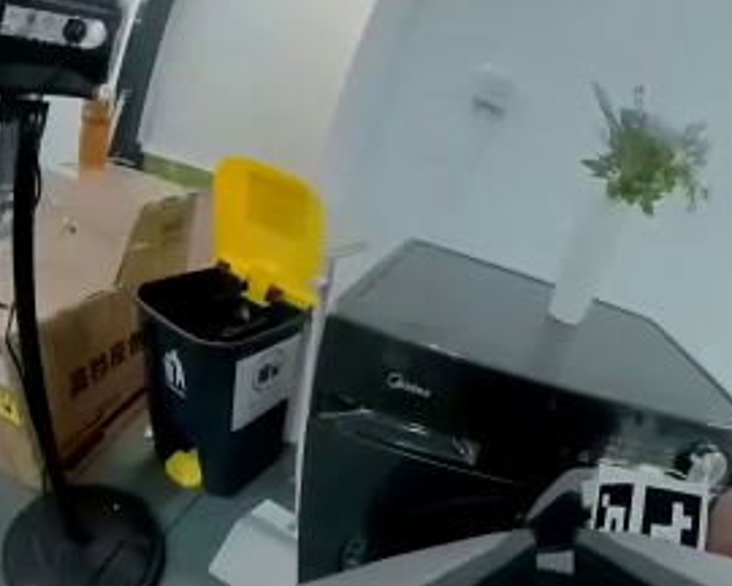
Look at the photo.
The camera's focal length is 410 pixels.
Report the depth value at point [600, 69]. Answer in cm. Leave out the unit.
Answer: 88.5
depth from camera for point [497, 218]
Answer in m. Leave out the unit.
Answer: 1.061
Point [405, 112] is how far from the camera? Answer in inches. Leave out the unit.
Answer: 42.6
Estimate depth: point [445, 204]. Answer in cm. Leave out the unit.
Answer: 109.9
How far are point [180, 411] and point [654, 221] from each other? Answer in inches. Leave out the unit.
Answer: 54.4
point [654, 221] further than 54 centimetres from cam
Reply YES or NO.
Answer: YES.
